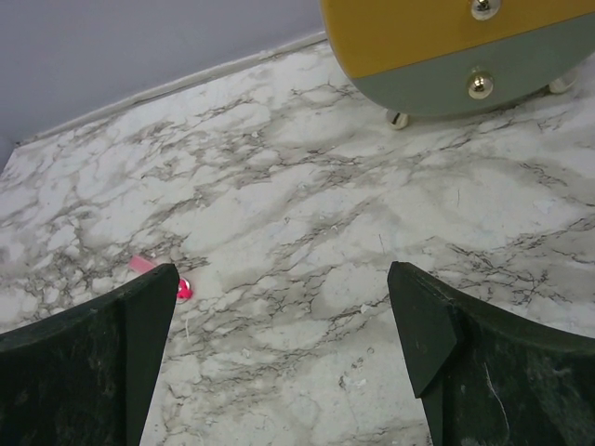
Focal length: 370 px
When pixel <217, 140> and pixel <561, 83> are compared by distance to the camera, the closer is pixel <561, 83>.
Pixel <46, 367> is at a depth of seven centimetres.
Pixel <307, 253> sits thirty-eight centimetres from the camera.
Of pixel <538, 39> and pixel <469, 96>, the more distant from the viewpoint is pixel <469, 96>.
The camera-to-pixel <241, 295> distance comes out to thirty-nine centimetres.
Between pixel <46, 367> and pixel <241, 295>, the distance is thirty-two centimetres.
